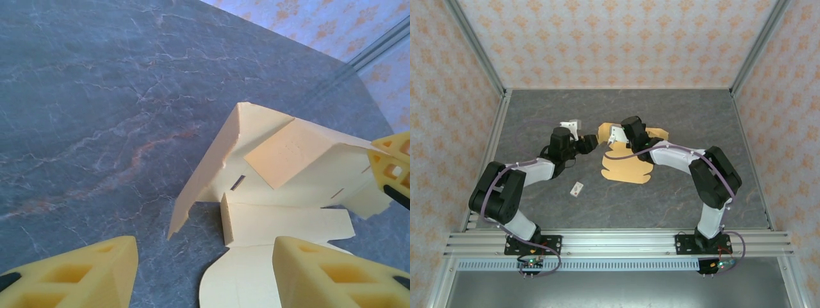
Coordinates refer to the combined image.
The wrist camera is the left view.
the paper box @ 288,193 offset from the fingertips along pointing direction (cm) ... 13.6
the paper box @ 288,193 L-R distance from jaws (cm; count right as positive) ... 8.1
